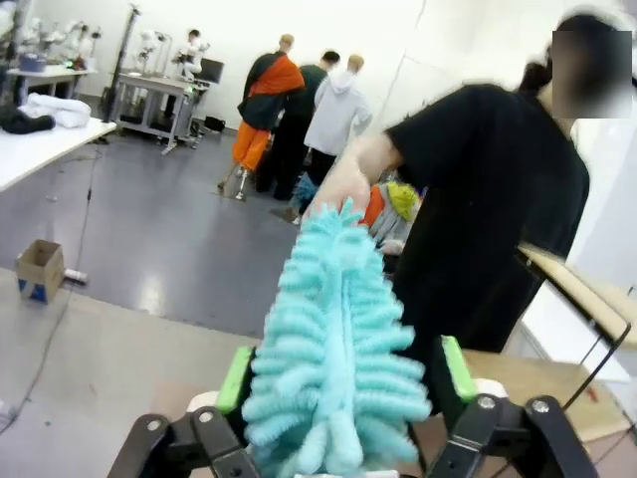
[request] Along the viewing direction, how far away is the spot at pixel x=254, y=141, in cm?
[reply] about 326.8 cm
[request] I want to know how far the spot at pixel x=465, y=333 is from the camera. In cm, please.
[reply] about 69.7 cm
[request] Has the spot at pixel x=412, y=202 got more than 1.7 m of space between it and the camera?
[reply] yep
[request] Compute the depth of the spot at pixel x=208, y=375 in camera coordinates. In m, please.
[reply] about 1.521 m
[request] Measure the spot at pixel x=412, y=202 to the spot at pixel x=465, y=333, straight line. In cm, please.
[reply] about 171.3 cm
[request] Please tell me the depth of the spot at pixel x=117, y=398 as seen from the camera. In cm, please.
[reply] about 122.1 cm
